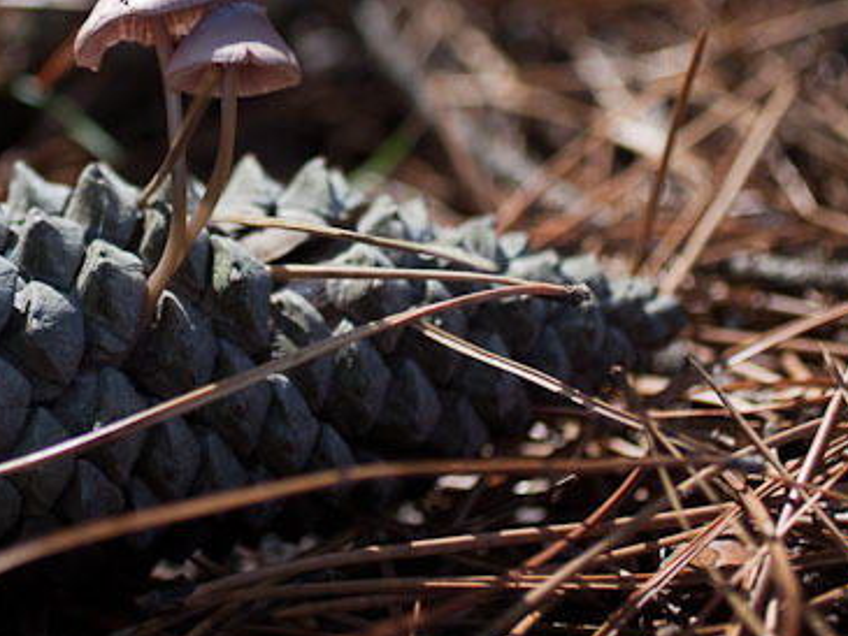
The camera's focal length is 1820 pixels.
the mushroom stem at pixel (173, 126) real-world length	1.3 inches
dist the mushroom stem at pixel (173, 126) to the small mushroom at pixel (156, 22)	0.7 inches
